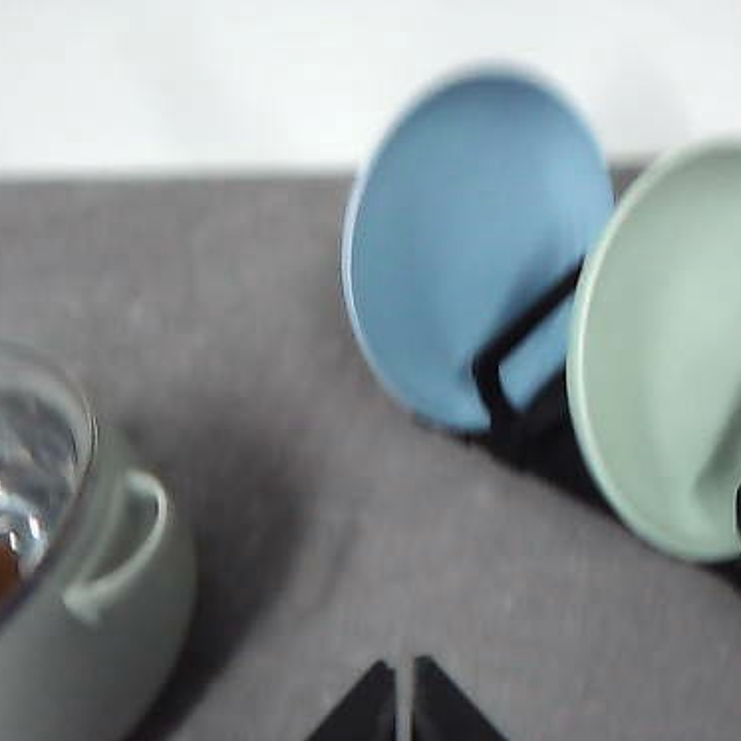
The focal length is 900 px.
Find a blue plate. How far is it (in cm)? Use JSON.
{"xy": [483, 197], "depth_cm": 52.1}
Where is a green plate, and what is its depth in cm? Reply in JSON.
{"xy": [716, 306], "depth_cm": 45.2}
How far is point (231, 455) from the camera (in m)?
0.610
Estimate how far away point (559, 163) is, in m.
0.530
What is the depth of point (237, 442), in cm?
61.7
